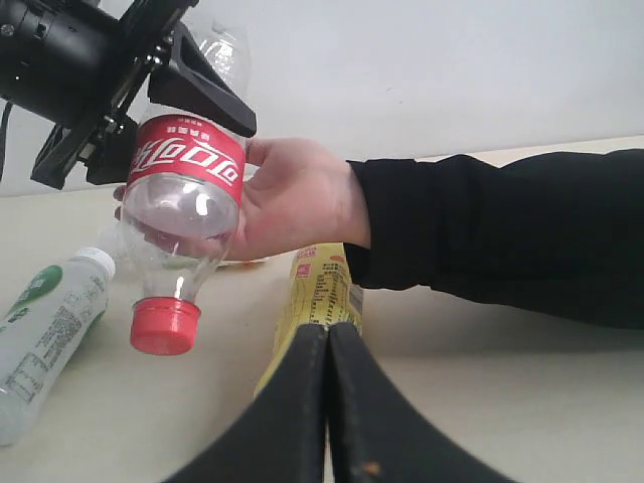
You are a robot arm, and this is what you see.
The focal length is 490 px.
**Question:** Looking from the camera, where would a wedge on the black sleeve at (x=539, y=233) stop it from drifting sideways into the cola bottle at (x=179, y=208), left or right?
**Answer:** Left.

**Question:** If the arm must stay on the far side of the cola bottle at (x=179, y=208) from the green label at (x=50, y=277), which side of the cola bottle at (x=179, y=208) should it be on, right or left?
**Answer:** Right.

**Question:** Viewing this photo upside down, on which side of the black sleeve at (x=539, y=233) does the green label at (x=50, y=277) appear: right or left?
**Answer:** Right.

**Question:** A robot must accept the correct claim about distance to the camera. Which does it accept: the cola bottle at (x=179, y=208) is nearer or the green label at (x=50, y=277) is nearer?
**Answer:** The cola bottle is nearer.

